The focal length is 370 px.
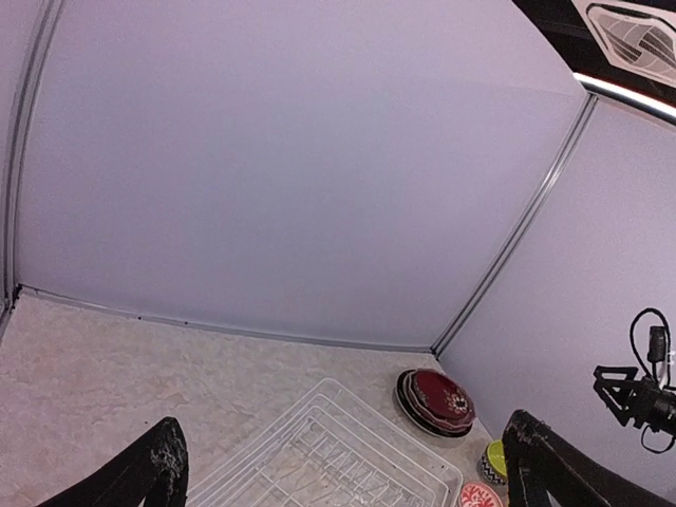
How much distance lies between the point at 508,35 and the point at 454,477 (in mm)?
971

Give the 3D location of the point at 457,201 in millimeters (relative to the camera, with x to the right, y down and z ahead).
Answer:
(288, -129, 872)

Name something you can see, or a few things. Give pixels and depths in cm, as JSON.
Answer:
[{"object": "plates", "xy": [435, 401], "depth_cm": 80.1}, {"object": "rack", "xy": [338, 465], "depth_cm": 60.2}]

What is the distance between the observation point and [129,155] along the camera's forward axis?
54.2 cm

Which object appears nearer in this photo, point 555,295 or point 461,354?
point 555,295

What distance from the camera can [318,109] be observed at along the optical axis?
2.063 ft

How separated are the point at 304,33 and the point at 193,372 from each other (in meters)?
0.630

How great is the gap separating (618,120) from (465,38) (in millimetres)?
545

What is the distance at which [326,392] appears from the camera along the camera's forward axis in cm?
76.5

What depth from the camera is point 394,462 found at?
0.661 m

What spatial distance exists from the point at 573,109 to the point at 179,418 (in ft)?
3.890

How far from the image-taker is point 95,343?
564 millimetres

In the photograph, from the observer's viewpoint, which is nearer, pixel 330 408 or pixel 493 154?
pixel 330 408

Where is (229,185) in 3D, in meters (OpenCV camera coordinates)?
(-0.196, -0.123, 0.644)

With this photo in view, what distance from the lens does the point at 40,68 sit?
1.276 feet

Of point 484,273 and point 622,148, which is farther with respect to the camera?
point 484,273

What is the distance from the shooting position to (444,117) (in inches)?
28.69

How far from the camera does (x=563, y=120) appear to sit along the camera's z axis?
0.865m
